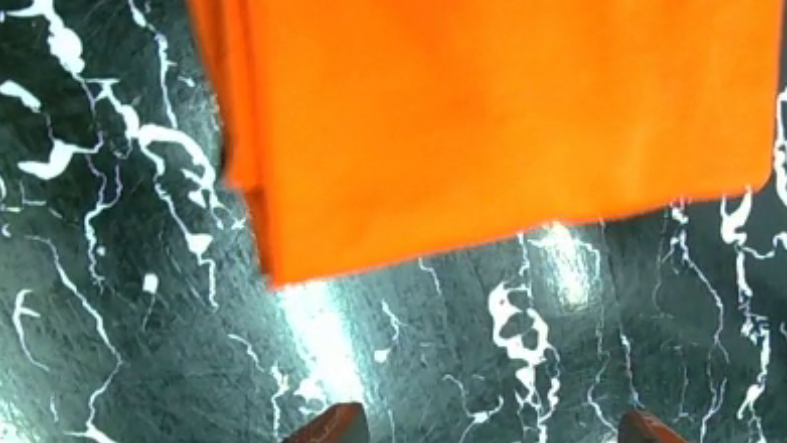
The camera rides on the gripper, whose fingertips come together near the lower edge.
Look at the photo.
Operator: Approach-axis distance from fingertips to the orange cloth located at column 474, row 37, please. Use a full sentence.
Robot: Moving straight along its axis, the tool tip reaches the level of the orange cloth after 17.0 centimetres.
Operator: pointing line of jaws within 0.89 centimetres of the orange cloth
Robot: No
